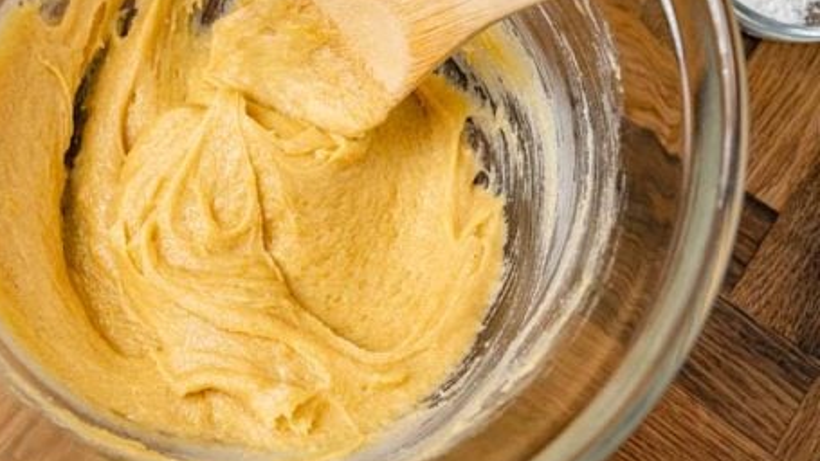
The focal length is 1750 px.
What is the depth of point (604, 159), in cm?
46.5
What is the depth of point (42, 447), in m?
0.437
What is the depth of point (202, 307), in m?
0.481
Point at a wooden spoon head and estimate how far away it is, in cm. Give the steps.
Position in the image: (332, 49)
Edges: (211, 60), (462, 36)
Apparent size = √((462 − 211)² + (60 − 36)²) = 252 px
Physical size ≈ 6.8 cm
Depth = focal length × physical size ÷ apparent size = 1750 × 6.8 ÷ 252 = 47.2 cm
